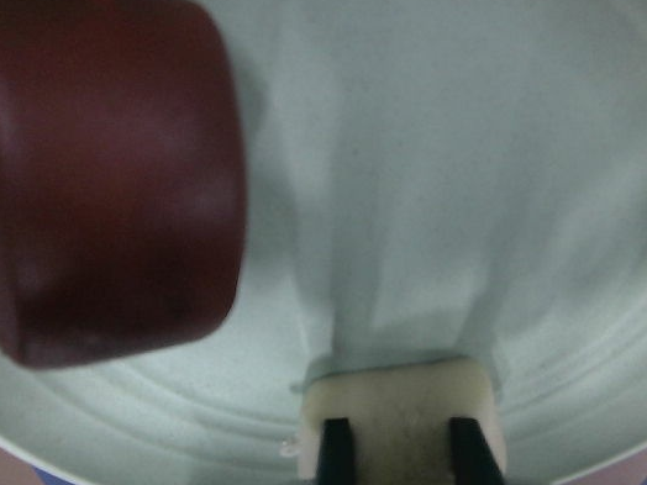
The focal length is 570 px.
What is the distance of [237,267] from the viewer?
0.088m

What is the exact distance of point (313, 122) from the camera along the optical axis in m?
0.115

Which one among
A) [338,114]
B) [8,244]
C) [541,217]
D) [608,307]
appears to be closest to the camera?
[8,244]

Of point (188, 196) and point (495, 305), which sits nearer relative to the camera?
point (188, 196)

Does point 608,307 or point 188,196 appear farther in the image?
point 608,307

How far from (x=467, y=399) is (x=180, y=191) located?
0.361 feet

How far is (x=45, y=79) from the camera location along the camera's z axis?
2.69 inches

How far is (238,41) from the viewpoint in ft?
0.337

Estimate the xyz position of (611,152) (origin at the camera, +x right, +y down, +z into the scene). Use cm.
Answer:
(6.4, -2.0, 12.2)

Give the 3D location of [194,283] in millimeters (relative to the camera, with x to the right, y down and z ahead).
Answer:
(-19, 6, 85)

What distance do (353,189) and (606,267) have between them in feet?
0.240

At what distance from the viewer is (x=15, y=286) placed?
0.245 ft

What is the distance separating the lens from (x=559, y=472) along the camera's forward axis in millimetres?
175

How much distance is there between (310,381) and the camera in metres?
0.170

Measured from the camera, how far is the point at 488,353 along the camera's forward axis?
0.553ft

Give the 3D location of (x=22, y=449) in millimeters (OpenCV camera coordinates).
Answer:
(-72, 50, 141)

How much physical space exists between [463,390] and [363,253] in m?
0.052

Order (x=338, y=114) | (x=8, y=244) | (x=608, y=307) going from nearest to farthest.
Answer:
(x=8, y=244) → (x=338, y=114) → (x=608, y=307)

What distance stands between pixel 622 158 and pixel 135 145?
0.340 ft

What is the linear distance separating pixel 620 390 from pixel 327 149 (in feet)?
0.391

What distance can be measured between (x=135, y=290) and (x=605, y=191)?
10.6cm

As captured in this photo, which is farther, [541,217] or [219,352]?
[219,352]

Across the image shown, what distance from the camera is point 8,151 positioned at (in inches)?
2.67
